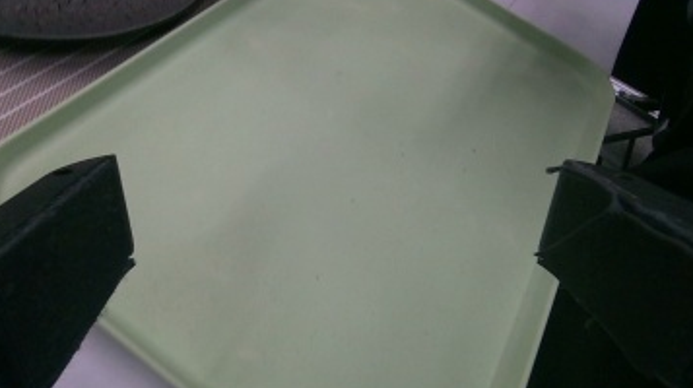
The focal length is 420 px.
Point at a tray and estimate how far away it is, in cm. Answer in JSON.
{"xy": [336, 129], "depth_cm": 26.3}
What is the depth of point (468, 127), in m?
0.290
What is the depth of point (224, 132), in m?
0.242
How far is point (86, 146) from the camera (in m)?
0.219
